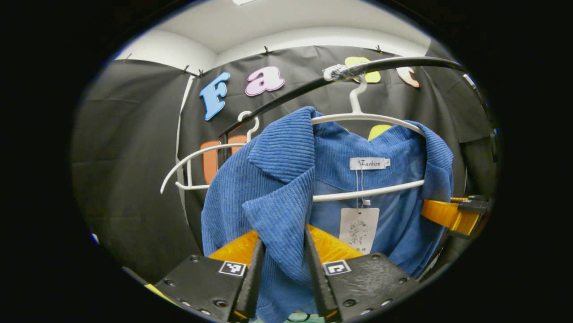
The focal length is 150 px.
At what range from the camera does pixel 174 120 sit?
2.069 feet

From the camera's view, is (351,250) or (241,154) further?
(241,154)

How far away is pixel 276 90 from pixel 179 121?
2.053ft

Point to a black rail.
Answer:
[403,63]

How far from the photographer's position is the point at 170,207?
22.18 inches

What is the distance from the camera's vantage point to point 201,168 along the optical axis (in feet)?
2.24

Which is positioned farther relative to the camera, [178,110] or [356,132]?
[178,110]

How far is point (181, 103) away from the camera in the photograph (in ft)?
2.16

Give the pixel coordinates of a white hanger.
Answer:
(367,119)

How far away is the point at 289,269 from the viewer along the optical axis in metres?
0.09

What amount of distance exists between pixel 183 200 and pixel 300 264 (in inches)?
33.38

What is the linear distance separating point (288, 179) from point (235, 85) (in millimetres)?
810

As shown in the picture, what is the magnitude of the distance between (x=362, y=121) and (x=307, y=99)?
0.877ft

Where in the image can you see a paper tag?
[358, 224]

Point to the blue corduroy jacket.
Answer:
(273, 188)

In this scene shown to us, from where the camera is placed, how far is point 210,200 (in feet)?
0.43

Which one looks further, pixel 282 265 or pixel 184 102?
pixel 184 102

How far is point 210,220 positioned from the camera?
12.9 centimetres

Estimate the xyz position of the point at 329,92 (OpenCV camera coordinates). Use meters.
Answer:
(0.197, -0.375, 0.550)

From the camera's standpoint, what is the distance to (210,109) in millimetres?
676

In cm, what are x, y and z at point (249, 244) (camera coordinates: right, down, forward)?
(-2.9, 7.2, 9.6)
